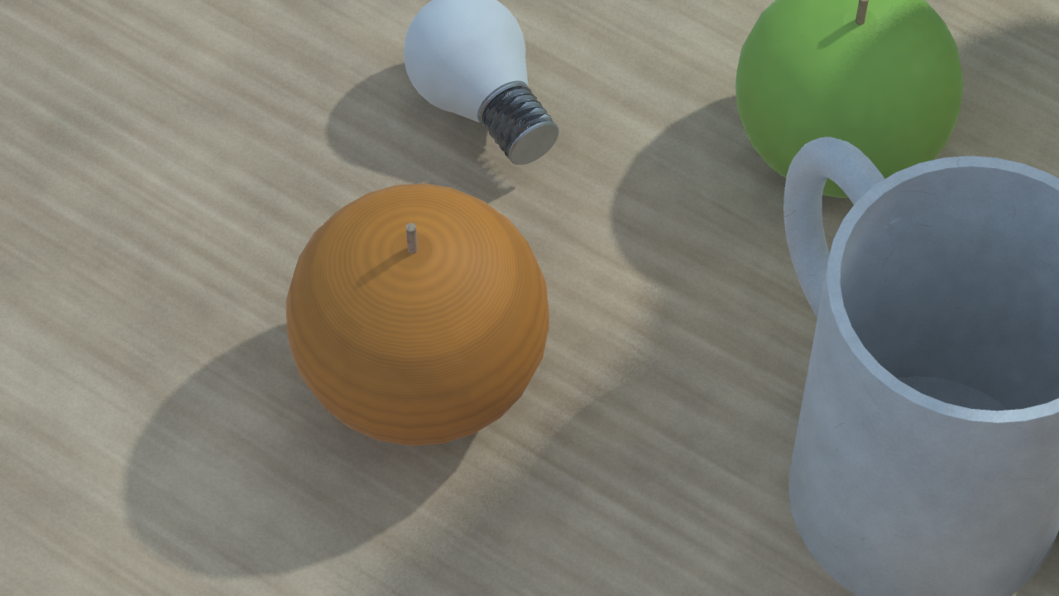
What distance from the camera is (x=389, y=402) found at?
2.063 ft

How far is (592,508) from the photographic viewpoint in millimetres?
660

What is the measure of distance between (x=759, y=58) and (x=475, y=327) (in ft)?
0.388

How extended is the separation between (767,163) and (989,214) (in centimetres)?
10.0

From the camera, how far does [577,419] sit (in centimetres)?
67.4

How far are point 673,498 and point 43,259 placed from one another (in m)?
0.189

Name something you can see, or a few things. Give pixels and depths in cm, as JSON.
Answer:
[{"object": "mug", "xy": [949, 334], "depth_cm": 65.6}]

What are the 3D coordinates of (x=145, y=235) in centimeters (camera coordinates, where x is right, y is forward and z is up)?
(-10.8, 70.5, 1.7)

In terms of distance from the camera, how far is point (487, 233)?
0.635m

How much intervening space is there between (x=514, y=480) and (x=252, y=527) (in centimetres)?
7.0

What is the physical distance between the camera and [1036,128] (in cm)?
72.3

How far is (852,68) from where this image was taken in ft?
2.184

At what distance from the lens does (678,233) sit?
70.4cm

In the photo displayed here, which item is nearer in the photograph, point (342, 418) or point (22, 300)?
point (342, 418)

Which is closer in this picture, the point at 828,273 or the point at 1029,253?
the point at 828,273

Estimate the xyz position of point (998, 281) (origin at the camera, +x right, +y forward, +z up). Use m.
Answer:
(0.117, 0.629, 0.004)

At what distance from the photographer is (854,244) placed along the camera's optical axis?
0.593 m
